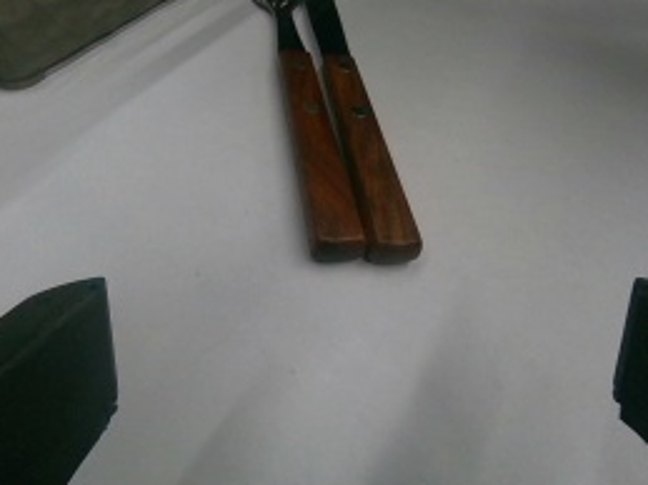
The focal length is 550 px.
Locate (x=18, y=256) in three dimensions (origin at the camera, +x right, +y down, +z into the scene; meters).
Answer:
(-0.085, 0.004, 0.149)

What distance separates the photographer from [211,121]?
196 mm

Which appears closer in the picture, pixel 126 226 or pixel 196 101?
pixel 126 226

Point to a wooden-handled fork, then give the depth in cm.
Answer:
(311, 138), 18.2 cm

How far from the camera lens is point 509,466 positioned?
133 mm

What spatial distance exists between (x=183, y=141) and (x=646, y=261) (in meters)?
0.164

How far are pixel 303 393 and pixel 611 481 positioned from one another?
8.0 centimetres

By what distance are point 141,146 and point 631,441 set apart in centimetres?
17.2

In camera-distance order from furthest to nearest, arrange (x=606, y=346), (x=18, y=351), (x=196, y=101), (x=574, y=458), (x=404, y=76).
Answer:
1. (x=404, y=76)
2. (x=196, y=101)
3. (x=606, y=346)
4. (x=574, y=458)
5. (x=18, y=351)

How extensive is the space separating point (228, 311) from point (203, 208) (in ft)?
0.126

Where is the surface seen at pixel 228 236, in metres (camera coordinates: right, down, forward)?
(-0.029, -0.002, 0.165)

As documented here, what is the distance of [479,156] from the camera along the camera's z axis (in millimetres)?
207

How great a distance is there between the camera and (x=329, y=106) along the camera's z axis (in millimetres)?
208

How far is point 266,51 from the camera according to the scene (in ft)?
0.751

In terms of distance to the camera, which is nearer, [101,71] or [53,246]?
[53,246]

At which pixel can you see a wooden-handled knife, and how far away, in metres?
[366, 138], 0.186 metres

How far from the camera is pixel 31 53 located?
18.8cm

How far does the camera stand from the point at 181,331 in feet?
0.467

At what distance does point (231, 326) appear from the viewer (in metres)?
0.145
